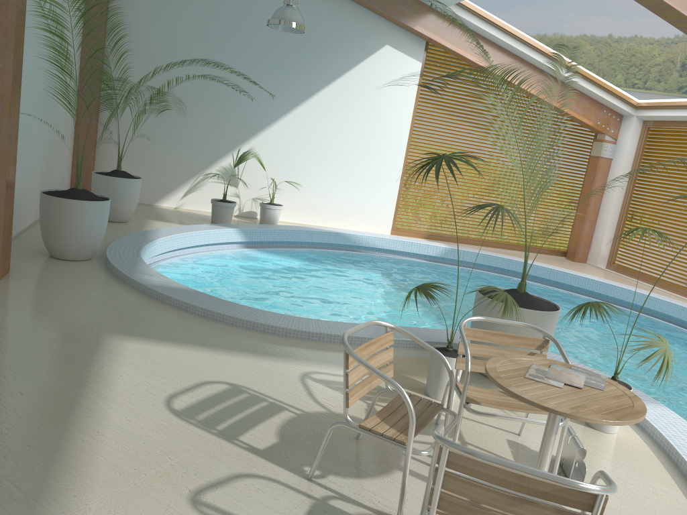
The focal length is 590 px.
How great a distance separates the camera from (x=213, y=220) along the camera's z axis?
31.6 feet

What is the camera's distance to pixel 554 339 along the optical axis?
3.52 metres

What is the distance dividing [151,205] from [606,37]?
13.2 meters

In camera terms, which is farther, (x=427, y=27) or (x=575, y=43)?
(x=575, y=43)

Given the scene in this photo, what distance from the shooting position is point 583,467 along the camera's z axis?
3.32m

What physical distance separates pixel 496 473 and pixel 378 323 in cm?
129

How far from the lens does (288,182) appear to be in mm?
10335

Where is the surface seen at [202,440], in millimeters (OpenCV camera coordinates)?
(-729, 949, 3087)

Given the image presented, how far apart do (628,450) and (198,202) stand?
829cm

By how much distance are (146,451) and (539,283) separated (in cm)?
891

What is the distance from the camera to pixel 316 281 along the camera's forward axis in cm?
802

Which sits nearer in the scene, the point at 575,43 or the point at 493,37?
the point at 493,37

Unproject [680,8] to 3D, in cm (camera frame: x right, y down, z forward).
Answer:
(345, -255, 609)

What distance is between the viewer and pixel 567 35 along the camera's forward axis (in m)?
16.8

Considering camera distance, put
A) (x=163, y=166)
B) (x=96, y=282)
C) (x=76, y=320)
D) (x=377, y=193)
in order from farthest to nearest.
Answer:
(x=377, y=193), (x=163, y=166), (x=96, y=282), (x=76, y=320)

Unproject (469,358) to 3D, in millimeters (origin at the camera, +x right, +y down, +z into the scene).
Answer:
(683, 548, 3229)

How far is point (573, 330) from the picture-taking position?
305 inches

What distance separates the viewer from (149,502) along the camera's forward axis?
2.53 metres

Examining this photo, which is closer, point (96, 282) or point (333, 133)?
point (96, 282)

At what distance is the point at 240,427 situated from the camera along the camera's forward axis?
10.8 ft

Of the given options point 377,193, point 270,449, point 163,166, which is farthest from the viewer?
point 377,193

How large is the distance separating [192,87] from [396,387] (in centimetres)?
866

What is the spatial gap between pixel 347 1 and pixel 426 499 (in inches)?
378
